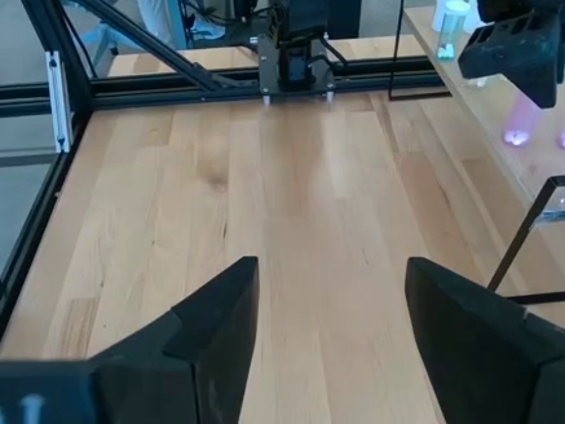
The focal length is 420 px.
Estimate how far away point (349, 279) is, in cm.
46.8
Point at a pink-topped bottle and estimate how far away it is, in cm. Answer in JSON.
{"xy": [526, 113], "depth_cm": 36.8}
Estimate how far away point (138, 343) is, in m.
0.06
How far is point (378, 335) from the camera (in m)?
0.42
